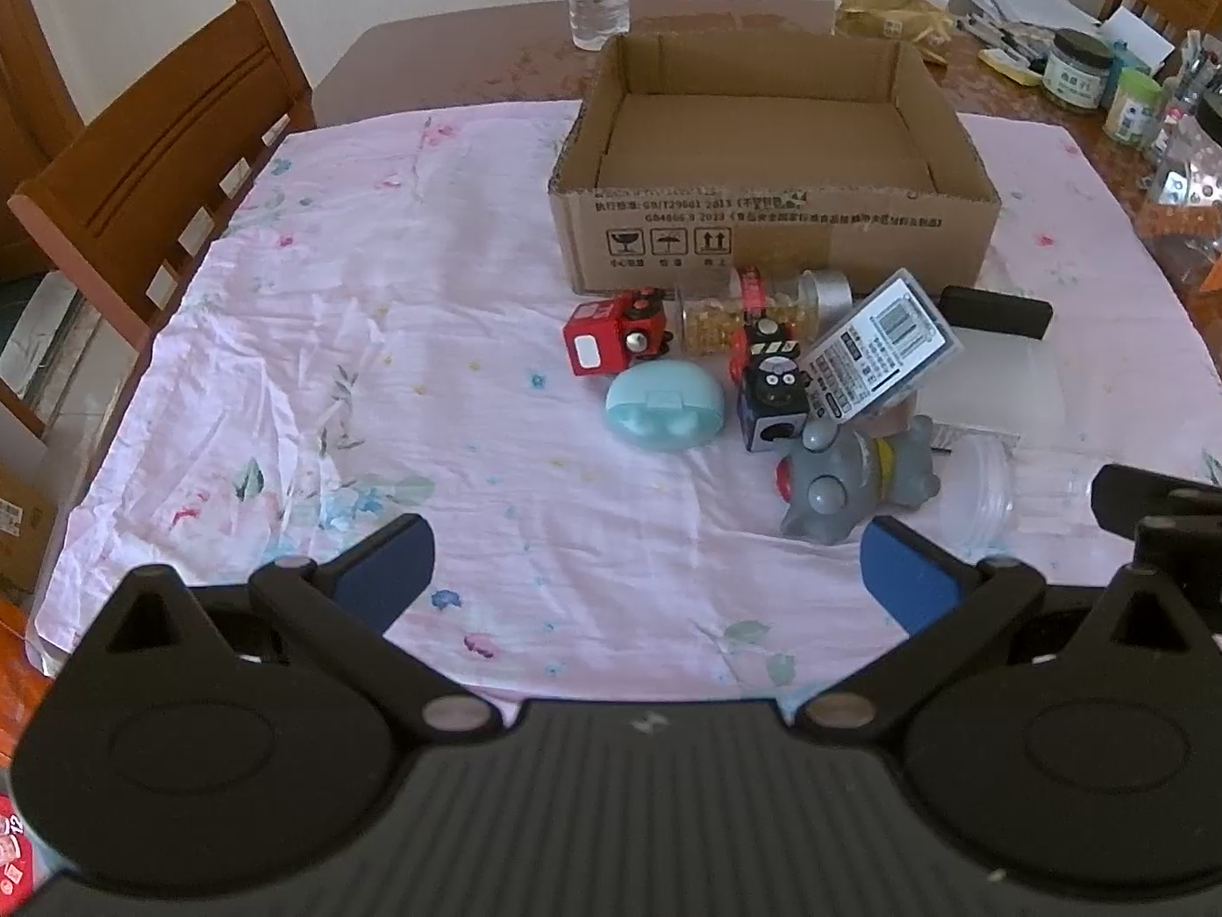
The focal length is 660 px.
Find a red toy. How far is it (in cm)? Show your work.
Position in the image: (615, 334)
Endpoints: (566, 348), (667, 320)
Size in the image = sqrt((667 - 566)^2 + (348 - 320)^2) = 105 px
Real size: about 5.4 cm
Depth = focal length * real size / size in the image = 660 * 5.4 / 105 = 33.9 cm
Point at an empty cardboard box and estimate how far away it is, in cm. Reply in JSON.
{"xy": [771, 242], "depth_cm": 34.9}
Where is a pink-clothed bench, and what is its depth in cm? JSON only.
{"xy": [350, 347], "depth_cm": 36.6}
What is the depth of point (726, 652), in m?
0.257
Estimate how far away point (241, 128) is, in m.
0.566
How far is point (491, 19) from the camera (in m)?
0.699
